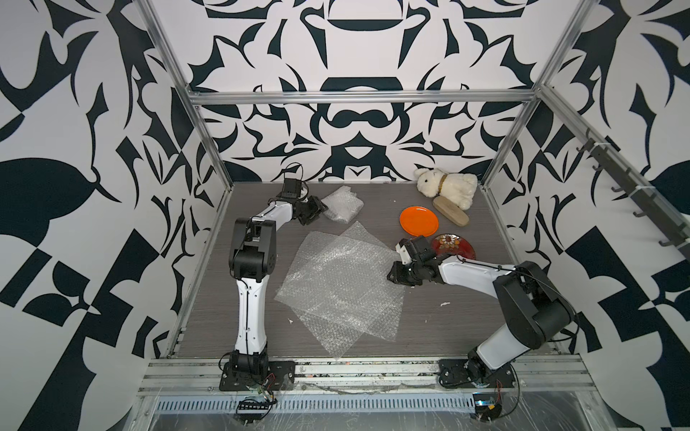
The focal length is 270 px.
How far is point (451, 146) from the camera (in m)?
1.14
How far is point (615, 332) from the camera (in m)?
0.68
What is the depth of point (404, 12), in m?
0.77
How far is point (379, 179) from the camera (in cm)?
126.8
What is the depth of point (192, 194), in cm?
100.8
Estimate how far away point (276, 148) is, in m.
1.14
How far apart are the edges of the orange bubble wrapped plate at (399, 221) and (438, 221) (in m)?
0.15
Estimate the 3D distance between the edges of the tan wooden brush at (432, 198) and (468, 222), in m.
0.17
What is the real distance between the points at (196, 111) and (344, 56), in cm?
55.4
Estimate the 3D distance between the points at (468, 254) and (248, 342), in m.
0.77
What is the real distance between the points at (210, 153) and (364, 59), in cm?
69.8
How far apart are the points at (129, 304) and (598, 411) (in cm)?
125.9
